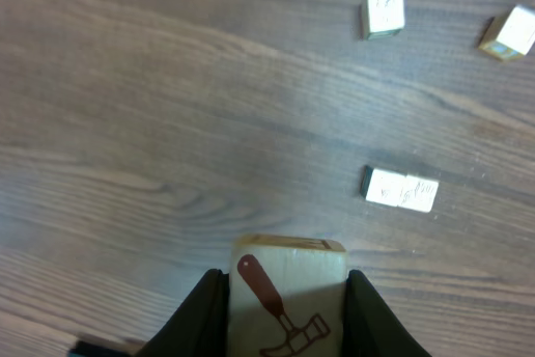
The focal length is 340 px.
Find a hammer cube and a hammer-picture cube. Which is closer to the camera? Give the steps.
Hammer cube: at (513, 31), depth ≈ 28.2 cm
Hammer-picture cube: at (287, 274), depth ≈ 8.1 cm
Depths: 8.1 < 28.2
Answer: hammer-picture cube
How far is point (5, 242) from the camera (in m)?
0.36
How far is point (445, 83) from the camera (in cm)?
32.0
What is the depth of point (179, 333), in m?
0.07
